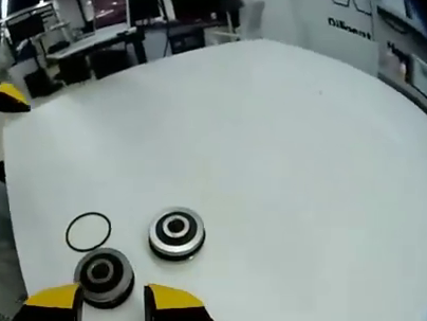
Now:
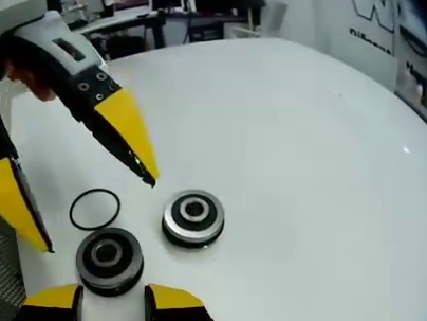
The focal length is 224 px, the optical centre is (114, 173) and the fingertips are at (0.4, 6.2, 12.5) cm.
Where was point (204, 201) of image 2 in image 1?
[184, 218]
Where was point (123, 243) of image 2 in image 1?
[114, 261]
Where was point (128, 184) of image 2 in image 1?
[116, 206]
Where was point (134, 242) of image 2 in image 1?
[124, 260]
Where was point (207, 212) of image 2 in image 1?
[188, 227]
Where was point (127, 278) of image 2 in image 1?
[120, 292]
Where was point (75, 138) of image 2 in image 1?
[64, 163]
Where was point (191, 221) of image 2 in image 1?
[174, 238]
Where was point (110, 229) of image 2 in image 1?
[102, 249]
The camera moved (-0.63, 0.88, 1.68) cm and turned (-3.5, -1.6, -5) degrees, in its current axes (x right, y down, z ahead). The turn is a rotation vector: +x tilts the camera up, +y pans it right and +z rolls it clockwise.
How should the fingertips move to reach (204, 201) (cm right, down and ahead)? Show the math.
Same point in image 1: (184, 218)
Lens distortion: too large to triangulate
Depth ≈ 14.0 cm
Right of the camera ≈ 6.0 cm
Down from the camera ≈ 1.9 cm
Offset = (right, down, depth) - fingertips = (6.0, 1.9, 14.0) - (0.4, 6.2, 12.5) = (5.6, -4.3, 1.5) cm
Between the fingers? no
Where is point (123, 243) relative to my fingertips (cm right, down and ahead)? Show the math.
Same point in image 1: (114, 261)
Lens distortion: small
With the camera's turn undone = (114, 261) rotated by (3.5, 1.6, 5) degrees = (113, 246)
Shift in x = 113 - 123 = -10 px
Pixels from centre = 113 - 114 = -1 px
Depth = (focal length · move right - pixels from centre · move ahead) / shift = (224 · (-0.63) - (-1) · 1.68) / (-10) = (-141.12 - (-1.68)) / (-10) = -139.44 / (-10) = 13.9 cm
Right of the camera ≈ 0.6 cm
Down from the camera ≈ 4.5 cm
Offset = (right, down, depth) - fingertips = (0.6, 4.5, 13.9) - (0.4, 6.2, 12.5) = (0.2, -1.7, 1.4) cm
Between the fingers? maybe
